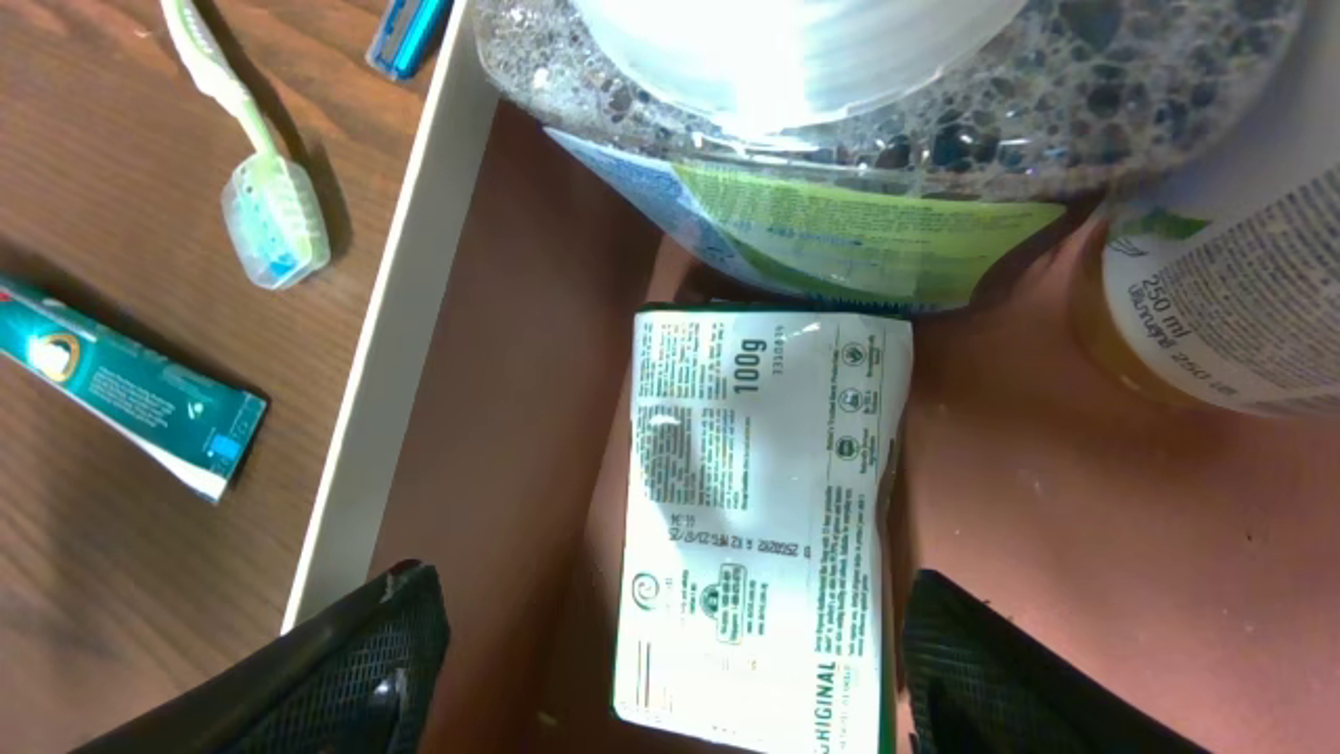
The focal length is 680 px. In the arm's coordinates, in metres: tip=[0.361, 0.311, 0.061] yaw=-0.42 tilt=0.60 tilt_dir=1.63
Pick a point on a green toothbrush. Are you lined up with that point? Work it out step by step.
Green toothbrush: pixel (273, 210)
Going straight down, the gripper lands at: (723, 573)
Offset right in the picture ≈ -0.135 m
Offset up in the picture ≈ 0.090 m
Picture right, in the arm's axes = (cos(yaw), sin(yaw)) = (cos(-0.42), sin(-0.42)) = (0.913, -0.408)
Picture up, in the arm's axes = (-sin(yaw), cos(yaw)) = (0.408, 0.913)
Move = offset right × picture right + offset up × picture up = -0.135 × (0.913, -0.408) + 0.090 × (0.408, 0.913) = (-0.087, 0.137) m
Goal = tip + move = (0.361, 0.311) + (-0.087, 0.137) = (0.274, 0.448) m
Length of the move = √((-0.087)² + 0.137²) = 0.162 m
Lined up (within 0.02 m)? 0.162 ≥ 0.02, so no
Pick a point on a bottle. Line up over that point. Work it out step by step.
Bottle: pixel (1207, 355)
Going straight down, the gripper lands at: (723, 573)
Offset right in the picture ≈ 0.073 m
Offset up in the picture ≈ 0.038 m
Picture right, in the arm's axes = (cos(yaw), sin(yaw)) = (cos(-0.42), sin(-0.42)) = (0.913, -0.408)
Picture up, in the arm's axes = (-sin(yaw), cos(yaw)) = (0.408, 0.913)
Move = offset right × picture right + offset up × picture up = 0.073 × (0.913, -0.408) + 0.038 × (0.408, 0.913) = (0.082, 0.005) m
Goal = tip + move = (0.361, 0.311) + (0.082, 0.005) = (0.443, 0.316) m
Length of the move = √(0.082² + 0.005²) = 0.082 m
Already lined up (within 0.02 m)? 0.082 ≥ 0.02, so no
